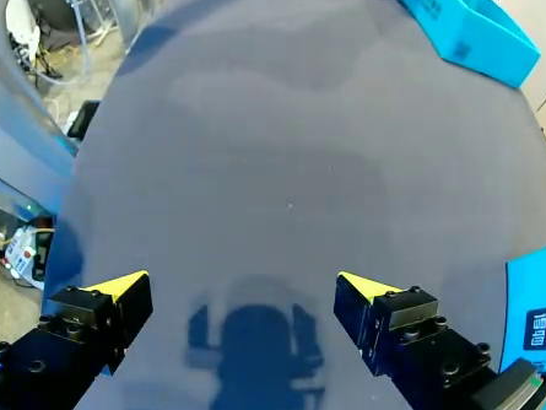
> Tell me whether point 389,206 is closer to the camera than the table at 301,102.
Yes
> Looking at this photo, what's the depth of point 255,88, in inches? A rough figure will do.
Around 13 inches
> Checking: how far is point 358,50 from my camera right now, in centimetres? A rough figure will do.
Around 38 centimetres
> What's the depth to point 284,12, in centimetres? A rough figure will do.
Around 42 centimetres
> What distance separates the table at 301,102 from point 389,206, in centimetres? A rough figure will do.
Around 18 centimetres
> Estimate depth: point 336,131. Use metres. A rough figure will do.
Around 0.32 metres
